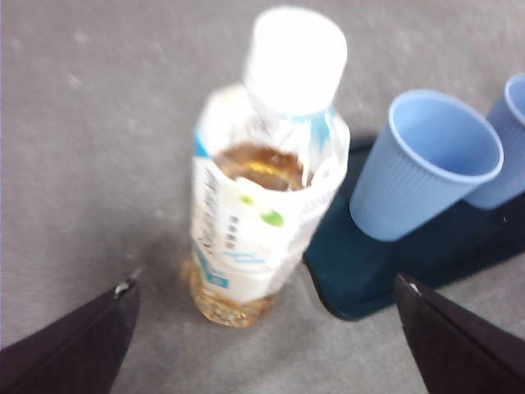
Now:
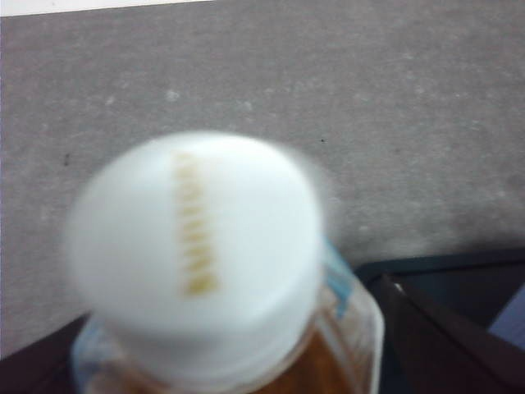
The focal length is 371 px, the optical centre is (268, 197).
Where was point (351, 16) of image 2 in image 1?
out of view
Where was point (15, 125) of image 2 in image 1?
out of view
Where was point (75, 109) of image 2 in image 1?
out of view
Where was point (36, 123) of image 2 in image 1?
out of view
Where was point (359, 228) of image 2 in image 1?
hidden
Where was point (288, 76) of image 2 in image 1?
[186, 19]
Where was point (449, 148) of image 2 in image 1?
hidden
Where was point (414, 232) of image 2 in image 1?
hidden
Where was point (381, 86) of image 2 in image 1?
hidden
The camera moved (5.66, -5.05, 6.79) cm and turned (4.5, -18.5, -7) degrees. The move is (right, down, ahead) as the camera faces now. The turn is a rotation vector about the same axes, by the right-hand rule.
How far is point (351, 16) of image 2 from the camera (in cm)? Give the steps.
In image 1: out of view, so can't triangulate
Estimated depth ≈ 50.8 cm
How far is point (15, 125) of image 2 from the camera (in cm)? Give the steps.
In image 1: out of view, so can't triangulate
Estimated depth ≈ 38.9 cm
